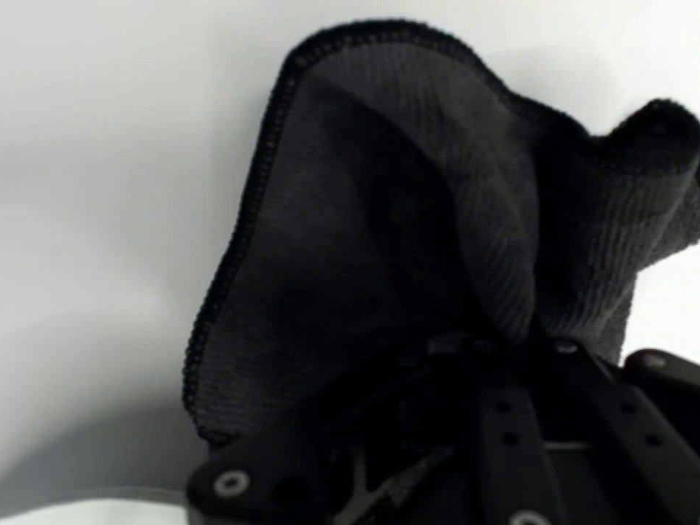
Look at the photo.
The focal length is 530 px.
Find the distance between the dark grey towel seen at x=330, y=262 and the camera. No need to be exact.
approximately 14 centimeters
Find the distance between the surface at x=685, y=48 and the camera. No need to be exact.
approximately 19 centimeters
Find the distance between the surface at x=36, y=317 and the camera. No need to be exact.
approximately 19 centimeters
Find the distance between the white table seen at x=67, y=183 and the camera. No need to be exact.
approximately 19 centimeters
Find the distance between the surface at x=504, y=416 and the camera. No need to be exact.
approximately 9 centimeters
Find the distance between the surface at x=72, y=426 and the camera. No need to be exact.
approximately 19 centimeters
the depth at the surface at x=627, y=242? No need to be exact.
approximately 12 centimeters
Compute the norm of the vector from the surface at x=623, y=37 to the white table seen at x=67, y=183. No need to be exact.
approximately 20 centimeters
